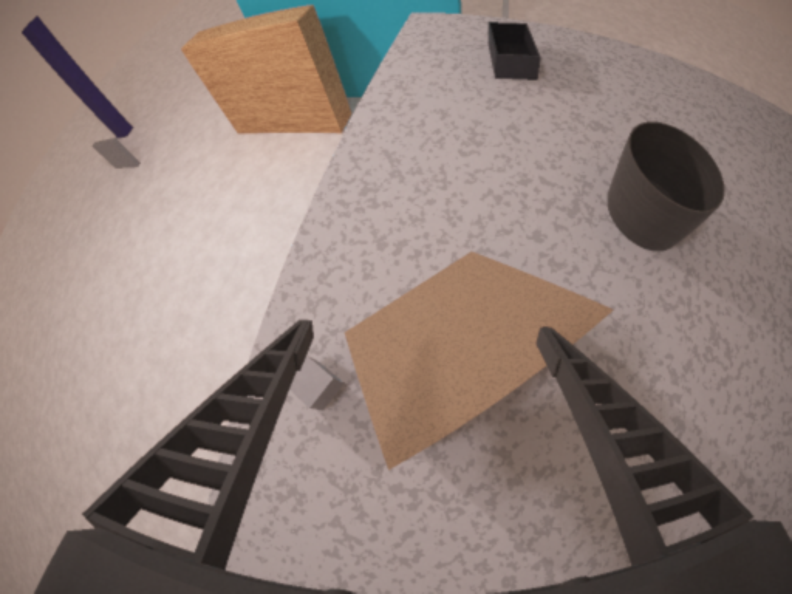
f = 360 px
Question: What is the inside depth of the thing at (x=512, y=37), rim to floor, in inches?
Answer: 1.5 inches

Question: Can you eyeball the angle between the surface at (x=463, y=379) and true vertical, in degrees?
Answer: 44 degrees

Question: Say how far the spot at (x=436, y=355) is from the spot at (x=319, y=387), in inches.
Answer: 4.5 inches

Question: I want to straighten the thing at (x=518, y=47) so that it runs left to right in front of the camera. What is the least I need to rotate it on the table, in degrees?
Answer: 85 degrees

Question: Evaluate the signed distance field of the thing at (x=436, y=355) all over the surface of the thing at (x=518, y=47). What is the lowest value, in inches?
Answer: 11.3 inches

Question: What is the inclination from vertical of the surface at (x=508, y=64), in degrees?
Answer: 1 degree

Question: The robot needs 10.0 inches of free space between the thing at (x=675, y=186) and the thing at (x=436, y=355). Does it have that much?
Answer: no

